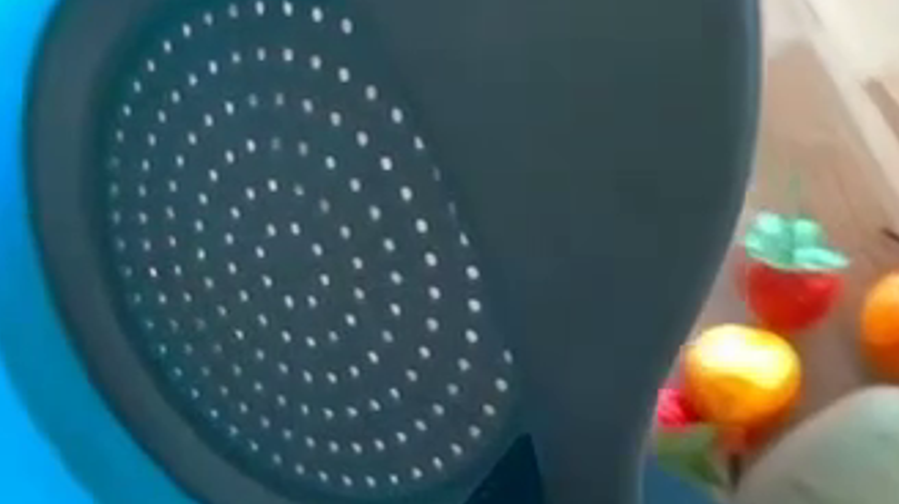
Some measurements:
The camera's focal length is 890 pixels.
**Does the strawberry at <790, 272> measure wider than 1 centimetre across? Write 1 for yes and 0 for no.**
1

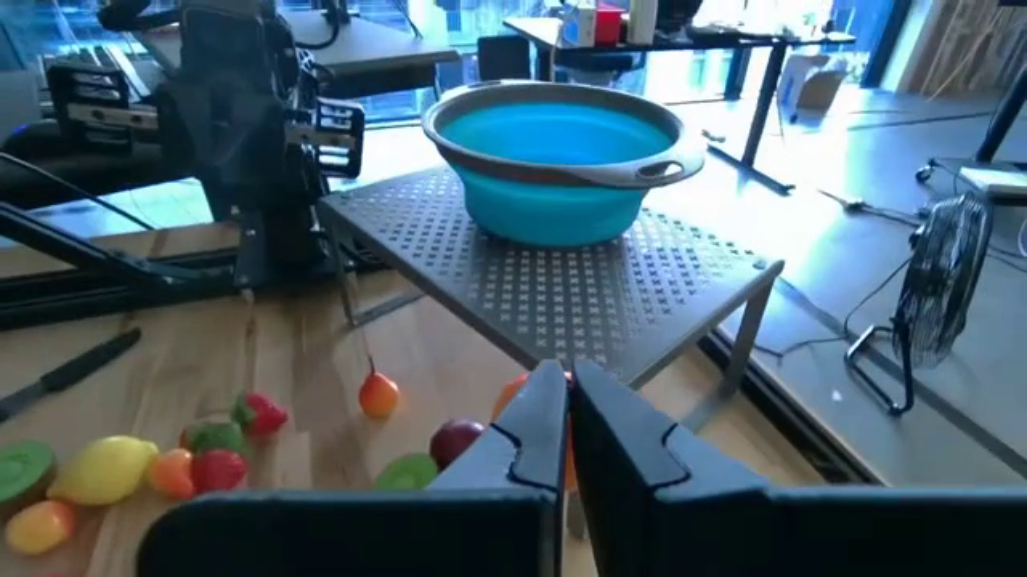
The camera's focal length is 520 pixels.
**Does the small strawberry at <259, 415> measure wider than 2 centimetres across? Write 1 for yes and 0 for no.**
1

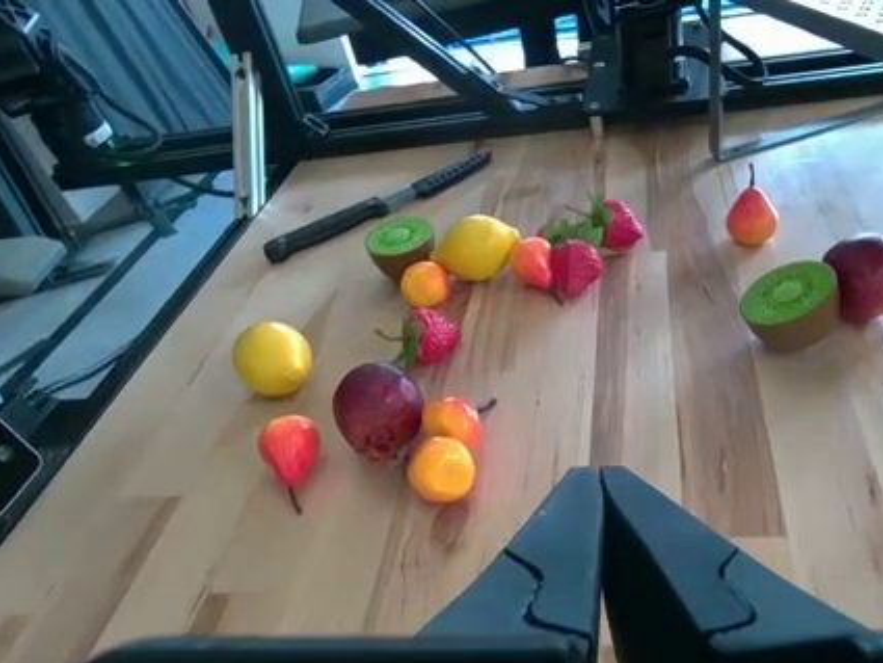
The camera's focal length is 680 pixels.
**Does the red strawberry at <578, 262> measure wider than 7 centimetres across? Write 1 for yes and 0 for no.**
0

